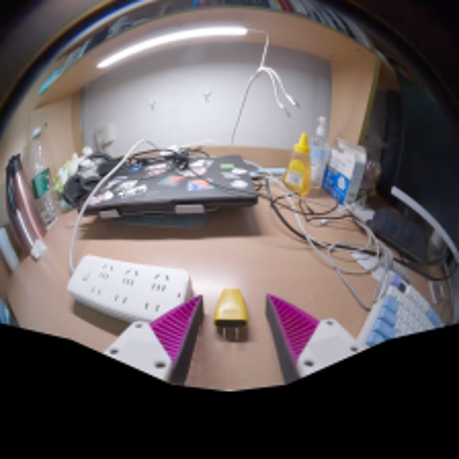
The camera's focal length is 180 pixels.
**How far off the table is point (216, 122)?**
5.4 in.

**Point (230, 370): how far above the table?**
0.0 in.

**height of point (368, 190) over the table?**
1.3 in.

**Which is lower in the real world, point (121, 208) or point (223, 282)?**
Point (223, 282).

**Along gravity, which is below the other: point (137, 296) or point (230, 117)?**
Point (137, 296).

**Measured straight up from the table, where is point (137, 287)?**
1.2 in.

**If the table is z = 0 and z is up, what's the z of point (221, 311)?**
1.1 in.

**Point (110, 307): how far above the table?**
1.1 in.

